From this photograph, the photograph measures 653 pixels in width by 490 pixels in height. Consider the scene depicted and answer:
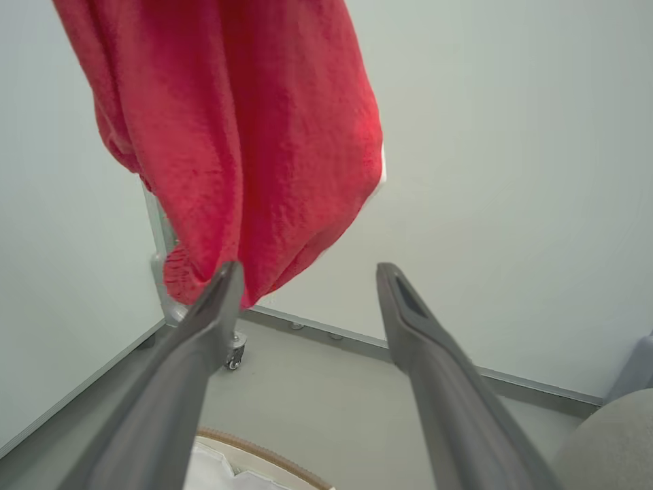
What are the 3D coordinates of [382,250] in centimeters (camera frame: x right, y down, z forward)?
(11.0, 1.2, 67.1)

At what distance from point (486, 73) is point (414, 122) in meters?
0.118

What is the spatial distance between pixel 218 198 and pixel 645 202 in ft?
2.084

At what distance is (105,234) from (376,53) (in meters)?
0.569

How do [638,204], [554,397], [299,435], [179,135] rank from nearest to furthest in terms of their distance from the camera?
[179,135], [638,204], [299,435], [554,397]

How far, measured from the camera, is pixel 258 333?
2.870 feet

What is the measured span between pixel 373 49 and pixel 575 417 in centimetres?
79.8

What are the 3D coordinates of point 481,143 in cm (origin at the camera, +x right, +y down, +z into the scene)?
(24.3, -15.9, 54.3)

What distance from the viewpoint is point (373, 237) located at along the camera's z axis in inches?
26.24

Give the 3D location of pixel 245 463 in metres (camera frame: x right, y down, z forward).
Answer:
(-0.114, 0.307, 0.456)

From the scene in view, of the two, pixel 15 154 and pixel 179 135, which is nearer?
pixel 179 135

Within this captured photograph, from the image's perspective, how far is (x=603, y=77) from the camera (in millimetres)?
463

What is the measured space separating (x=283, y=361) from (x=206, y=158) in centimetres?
74.0

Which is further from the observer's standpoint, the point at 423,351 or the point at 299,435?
the point at 299,435

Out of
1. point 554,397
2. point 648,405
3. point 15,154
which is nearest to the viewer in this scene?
point 648,405

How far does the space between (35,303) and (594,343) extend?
94.7cm

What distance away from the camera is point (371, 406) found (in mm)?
694

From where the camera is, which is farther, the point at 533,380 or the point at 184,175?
the point at 533,380

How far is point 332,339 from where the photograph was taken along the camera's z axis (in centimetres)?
86.8

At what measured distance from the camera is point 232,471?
0.459 metres

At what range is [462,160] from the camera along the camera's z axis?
0.561 meters

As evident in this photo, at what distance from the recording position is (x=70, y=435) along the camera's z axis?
0.587 m

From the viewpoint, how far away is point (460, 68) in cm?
50.7
